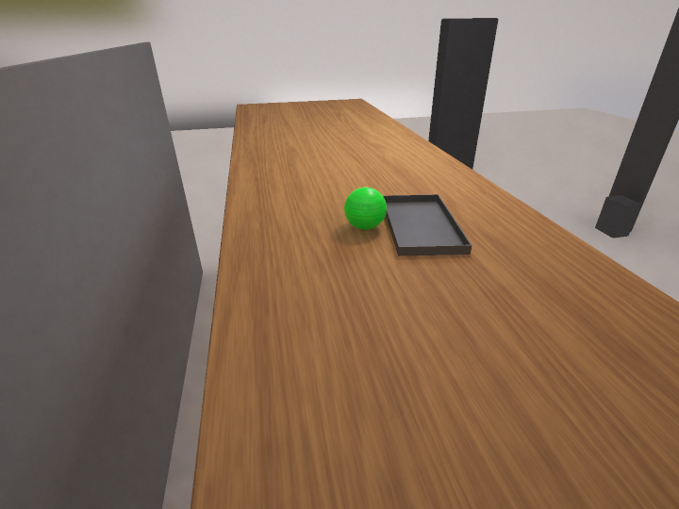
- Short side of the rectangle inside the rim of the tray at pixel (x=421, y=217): 3.9 inches
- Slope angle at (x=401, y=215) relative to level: 0 deg
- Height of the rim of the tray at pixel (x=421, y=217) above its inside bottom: 0.5 inches
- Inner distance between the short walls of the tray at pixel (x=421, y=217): 7.3 inches
